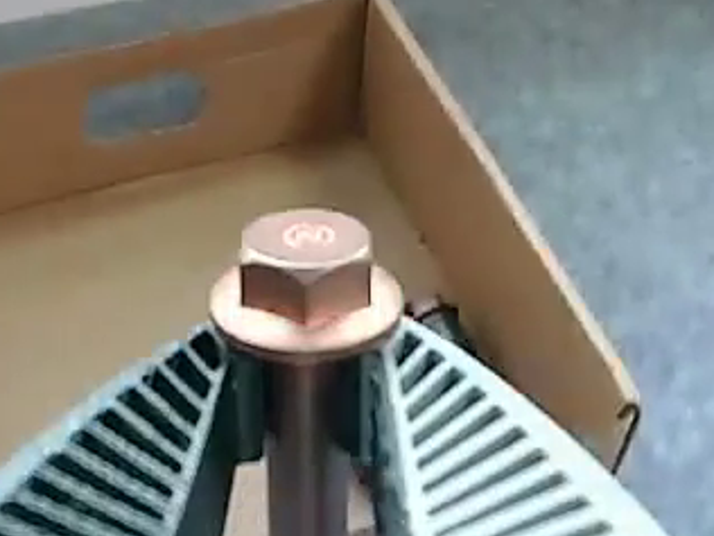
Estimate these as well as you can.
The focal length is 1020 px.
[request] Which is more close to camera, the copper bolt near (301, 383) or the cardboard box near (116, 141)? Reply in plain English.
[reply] Measured from the camera, the closer of the copper bolt near (301, 383) and the cardboard box near (116, 141) is the copper bolt.
